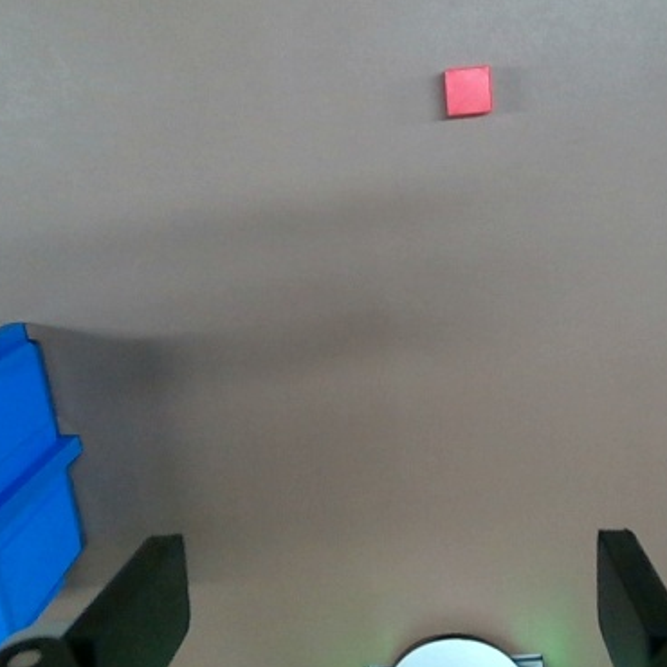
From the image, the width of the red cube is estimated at 3.5 cm.
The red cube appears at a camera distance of 53.6 cm.
